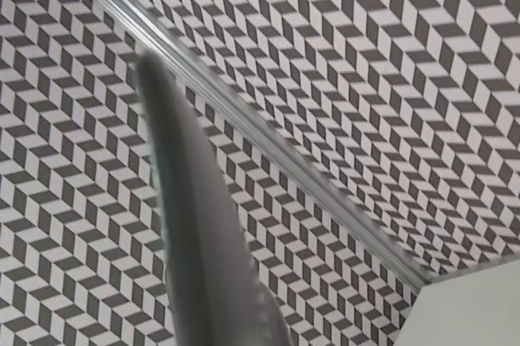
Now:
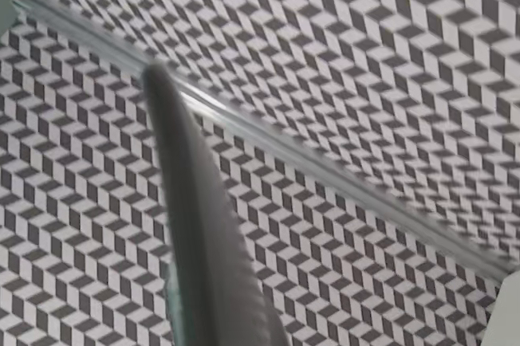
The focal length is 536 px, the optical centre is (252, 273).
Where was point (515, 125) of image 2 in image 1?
[469, 146]
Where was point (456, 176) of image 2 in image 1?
[401, 181]
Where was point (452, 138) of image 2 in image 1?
[407, 144]
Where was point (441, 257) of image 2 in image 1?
[368, 255]
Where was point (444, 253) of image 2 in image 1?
[372, 251]
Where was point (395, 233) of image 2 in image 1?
[329, 223]
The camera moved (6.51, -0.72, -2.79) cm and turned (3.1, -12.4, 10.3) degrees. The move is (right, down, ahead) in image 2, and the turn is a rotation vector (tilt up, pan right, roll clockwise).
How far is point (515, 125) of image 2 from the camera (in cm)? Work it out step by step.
Same point in image 1: (469, 146)
Lens distortion: small, but non-square pixels can throw off triangulation
Depth by eye ≈ 60.6 cm
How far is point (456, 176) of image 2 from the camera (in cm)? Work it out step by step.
Same point in image 1: (401, 181)
Lens distortion: small, but non-square pixels can throw off triangulation
Depth by eye ≈ 72.9 cm
